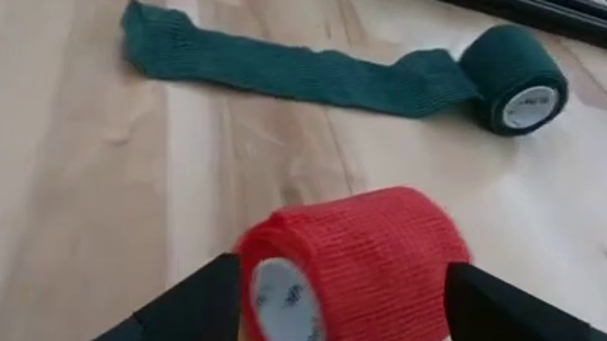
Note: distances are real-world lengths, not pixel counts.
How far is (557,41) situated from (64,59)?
424mm

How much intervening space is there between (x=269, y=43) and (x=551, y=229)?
0.574 ft

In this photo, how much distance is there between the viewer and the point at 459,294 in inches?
3.74

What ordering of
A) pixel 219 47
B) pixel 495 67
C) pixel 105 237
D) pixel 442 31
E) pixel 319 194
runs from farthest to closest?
pixel 442 31 > pixel 495 67 > pixel 219 47 > pixel 319 194 > pixel 105 237

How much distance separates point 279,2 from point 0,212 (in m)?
0.221

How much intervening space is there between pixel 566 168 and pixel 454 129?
77mm

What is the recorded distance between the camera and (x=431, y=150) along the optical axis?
254mm

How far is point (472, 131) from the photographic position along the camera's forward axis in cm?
28.3

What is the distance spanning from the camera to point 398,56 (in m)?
0.319

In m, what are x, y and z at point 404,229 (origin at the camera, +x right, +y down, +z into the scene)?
(0.027, 0.016, 0.130)

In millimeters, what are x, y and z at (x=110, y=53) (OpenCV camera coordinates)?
(-87, -52, 221)

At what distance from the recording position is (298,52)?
0.896 feet

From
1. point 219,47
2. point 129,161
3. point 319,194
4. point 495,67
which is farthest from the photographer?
point 495,67

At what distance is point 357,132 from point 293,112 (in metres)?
0.033

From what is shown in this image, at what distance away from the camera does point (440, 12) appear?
1.323 ft

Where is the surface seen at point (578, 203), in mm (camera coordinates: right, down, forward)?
(151, 18, 267)

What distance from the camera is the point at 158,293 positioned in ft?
0.481

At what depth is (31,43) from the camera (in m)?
0.207

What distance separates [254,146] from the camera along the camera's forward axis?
0.688 ft

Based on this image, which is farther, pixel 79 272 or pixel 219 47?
pixel 219 47

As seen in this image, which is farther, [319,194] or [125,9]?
[125,9]

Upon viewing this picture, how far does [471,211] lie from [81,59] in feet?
0.615

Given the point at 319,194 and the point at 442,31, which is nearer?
the point at 319,194
